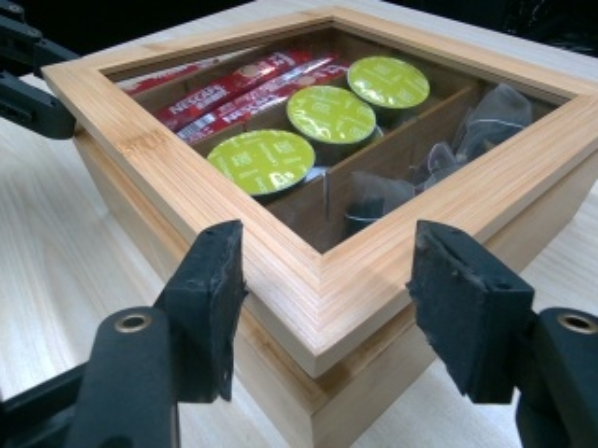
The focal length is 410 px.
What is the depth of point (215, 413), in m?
0.194
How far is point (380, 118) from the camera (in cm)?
25.2
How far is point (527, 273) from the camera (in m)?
0.239
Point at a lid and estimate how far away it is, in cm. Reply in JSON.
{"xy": [387, 83], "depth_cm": 25.8}
